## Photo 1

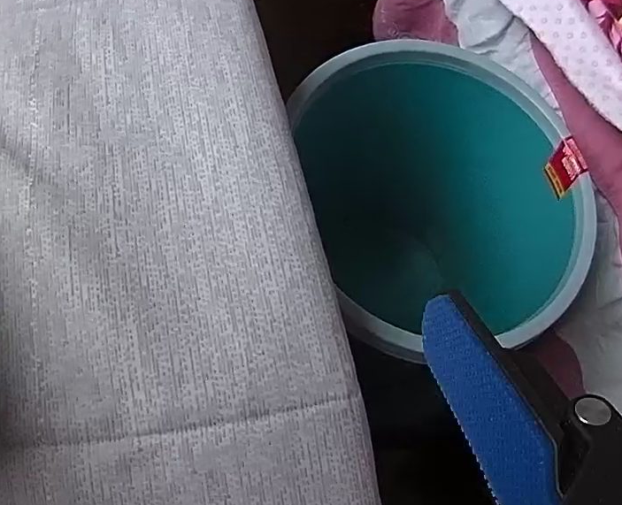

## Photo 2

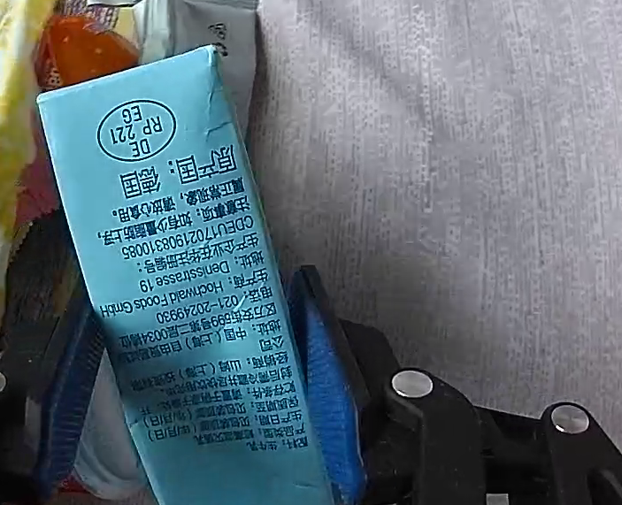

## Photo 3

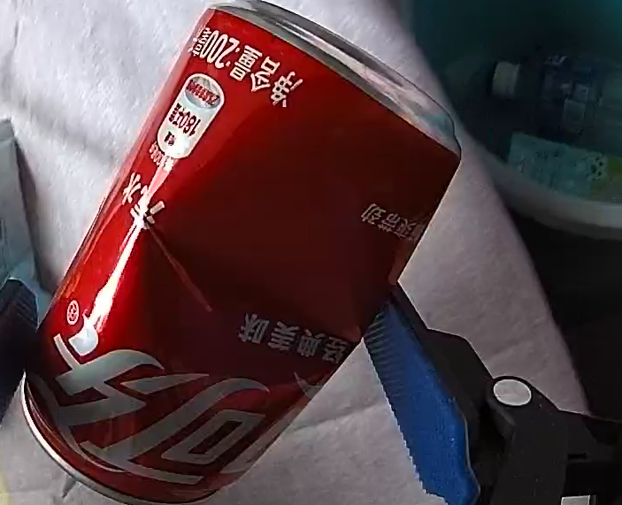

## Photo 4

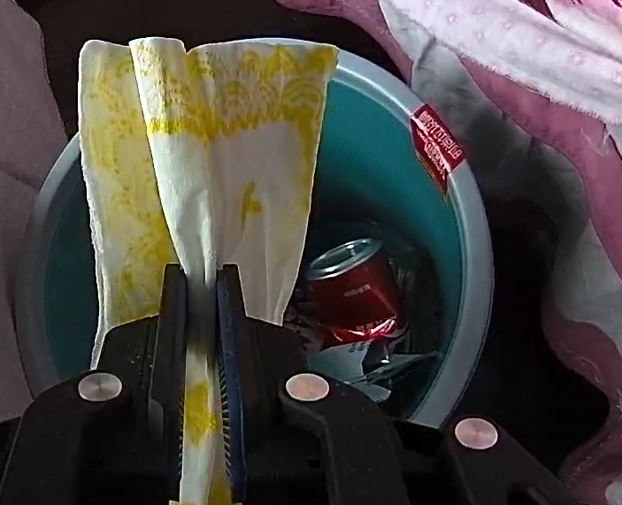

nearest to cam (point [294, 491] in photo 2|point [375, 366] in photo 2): Point [375, 366] in photo 2
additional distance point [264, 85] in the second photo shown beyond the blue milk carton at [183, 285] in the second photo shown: 3.9 in
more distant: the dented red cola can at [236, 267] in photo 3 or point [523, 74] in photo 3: Point [523, 74] in photo 3
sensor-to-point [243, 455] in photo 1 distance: 8.5 in
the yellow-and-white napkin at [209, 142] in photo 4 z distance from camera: 4.7 in
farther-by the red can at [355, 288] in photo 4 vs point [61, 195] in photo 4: 3.2 in
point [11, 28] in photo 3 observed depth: 10.9 in
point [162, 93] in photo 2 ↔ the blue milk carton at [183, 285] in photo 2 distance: 1.4 in
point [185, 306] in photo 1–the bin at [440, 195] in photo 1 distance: 13.4 in
